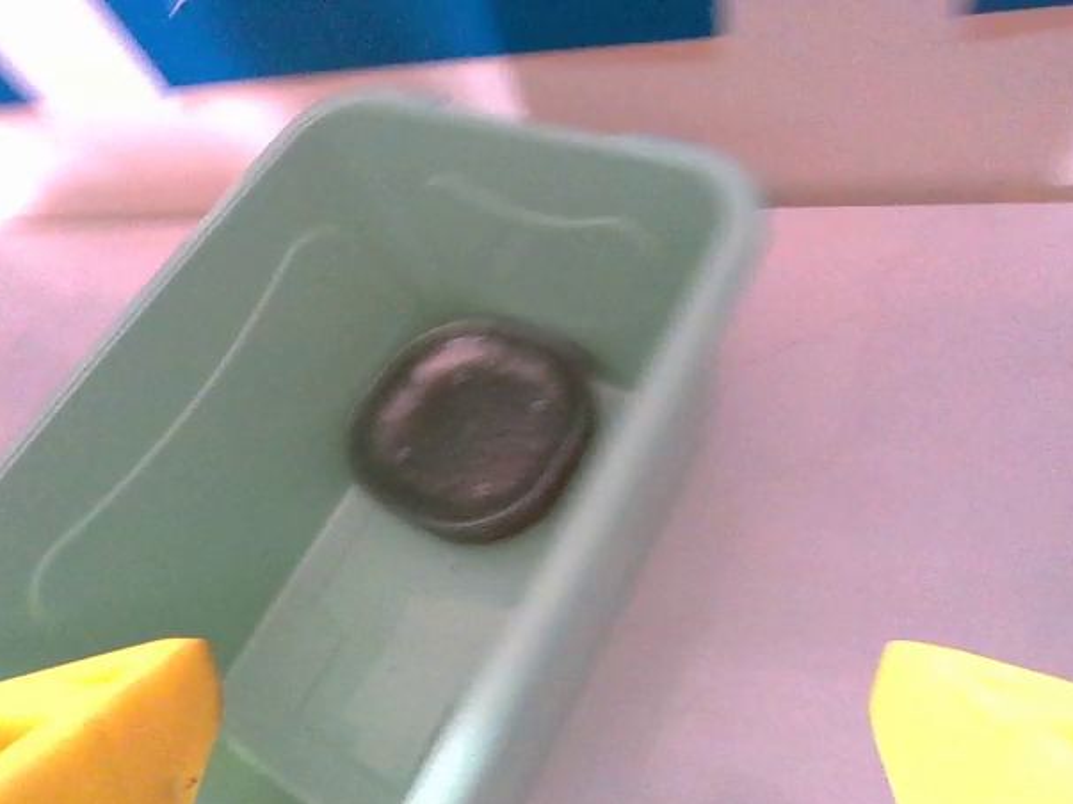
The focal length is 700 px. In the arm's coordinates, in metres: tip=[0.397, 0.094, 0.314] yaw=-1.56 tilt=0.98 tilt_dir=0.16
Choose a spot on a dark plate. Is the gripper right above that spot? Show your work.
Dark plate: pixel (474, 427)
Where the gripper would land: (672, 771)
Error right in the picture ≈ -0.101 m
Error up in the picture ≈ 0.189 m
Picture right, in the arm's axes = (cos(yaw), sin(yaw)) = (cos(-1.56), sin(-1.56)) = (0.011, -1.000)
Picture up, in the arm's axes = (-sin(yaw), cos(yaw)) = (1.000, 0.011)
Move = error right × picture right + error up × picture up = -0.101 × (0.011, -1.000) + 0.189 × (1.000, 0.011) = (0.188, 0.103) m
Goal = tip + move = (0.397, 0.094) + (0.188, 0.103) = (0.585, 0.197) m
Distance to move = √(0.188² + 0.103²) = 0.214 m
Lined up (within 0.02 m)? 0.214 ≥ 0.02, so no
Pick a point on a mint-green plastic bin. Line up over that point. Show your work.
Mint-green plastic bin: pixel (406, 667)
Where the gripper would land: (672, 771)
Error right in the picture ≈ -0.149 m
Error up in the picture ≈ 0.057 m
Picture right, in the arm's axes = (cos(yaw), sin(yaw)) = (cos(-1.56), sin(-1.56)) = (0.011, -1.000)
Picture up, in the arm's axes = (-sin(yaw), cos(yaw)) = (1.000, 0.011)
Move = error right × picture right + error up × picture up = -0.149 × (0.011, -1.000) + 0.057 × (1.000, 0.011) = (0.055, 0.150) m
Goal = tip + move = (0.397, 0.094) + (0.055, 0.150) = (0.452, 0.244) m
Distance to move = √(0.055² + 0.150²) = 0.160 m
Lined up before moving (within 0.02 m)? 0.160 ≥ 0.02, so no
